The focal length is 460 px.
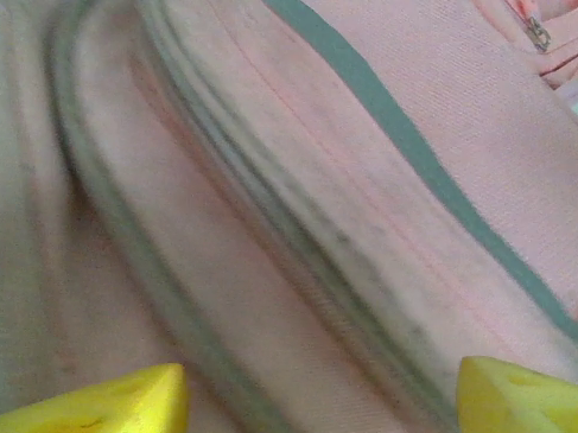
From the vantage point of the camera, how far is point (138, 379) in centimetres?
8.6

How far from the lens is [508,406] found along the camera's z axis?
6.9 centimetres

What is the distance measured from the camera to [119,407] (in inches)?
2.93

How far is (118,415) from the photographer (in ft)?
0.235

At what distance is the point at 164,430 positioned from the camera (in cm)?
8.4

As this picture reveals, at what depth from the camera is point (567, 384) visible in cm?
7.4

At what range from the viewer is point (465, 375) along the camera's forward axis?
88 millimetres

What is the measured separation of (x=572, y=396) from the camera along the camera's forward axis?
0.070 m
